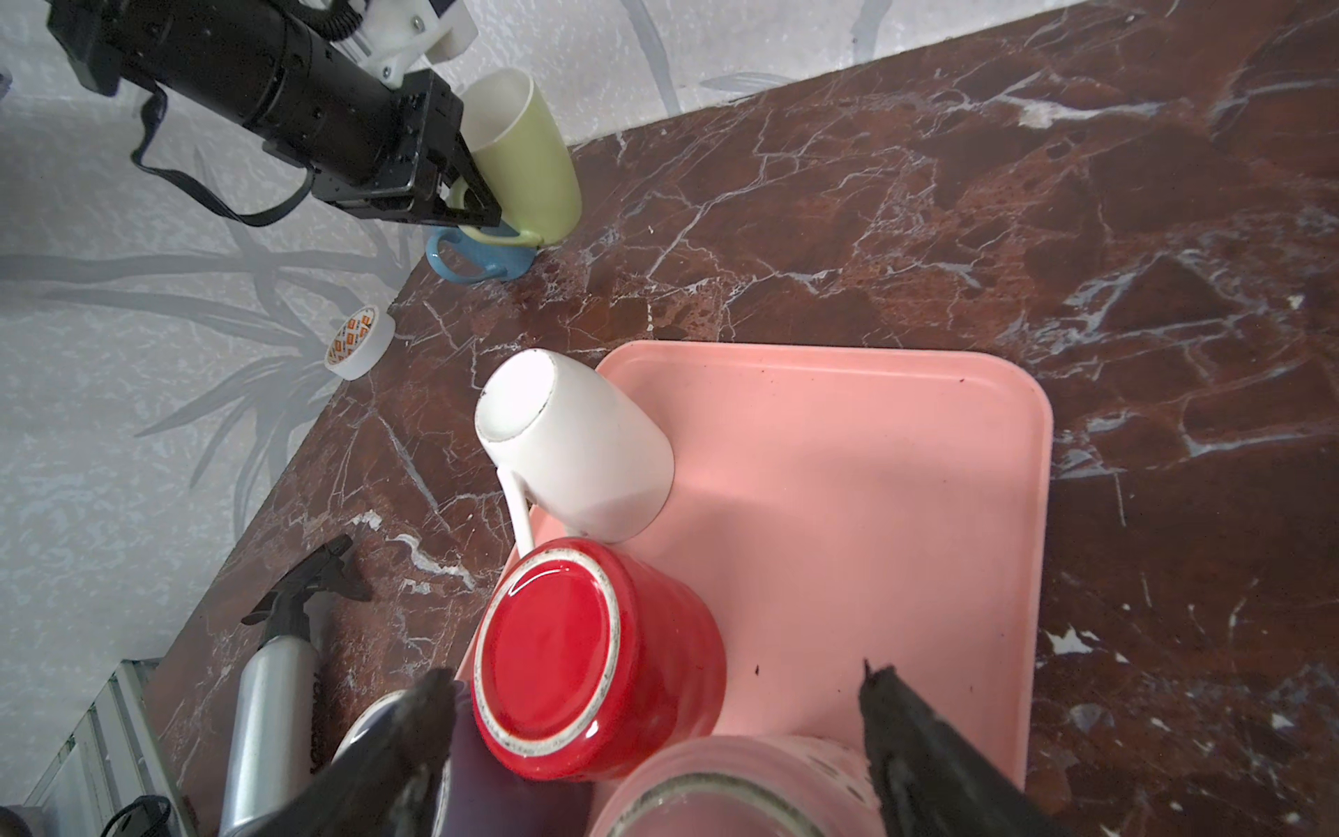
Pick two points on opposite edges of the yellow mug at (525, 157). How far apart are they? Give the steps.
Actual span ~ 7.3 cm
Edge pixels: (473, 157), (570, 158)
Span in pixels = sqrt((570 - 473)**2 + (158 - 157)**2) = 97 px
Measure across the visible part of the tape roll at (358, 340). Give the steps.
Actual span ~ 8.9 cm
Edge pixels: (336, 374), (383, 312)
Span in pixels = sqrt((383 - 336)**2 + (374 - 312)**2) = 78 px
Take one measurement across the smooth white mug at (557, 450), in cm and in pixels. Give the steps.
Actual span ~ 8.9 cm
Edge pixels: (498, 472), (649, 418)
Span in pixels = sqrt((649 - 498)**2 + (472 - 418)**2) = 160 px
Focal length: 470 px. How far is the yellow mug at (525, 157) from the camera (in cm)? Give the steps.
Depth = focal length * actual span / span in pixels = 470 * 7.3 / 97 = 35.4 cm
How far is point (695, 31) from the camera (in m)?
0.466
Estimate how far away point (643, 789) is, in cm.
11.5
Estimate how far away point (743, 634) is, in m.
0.234
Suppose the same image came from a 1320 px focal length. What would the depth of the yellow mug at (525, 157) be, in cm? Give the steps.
Depth = focal length * actual span / span in pixels = 1320 * 7.3 / 97 = 99.3 cm
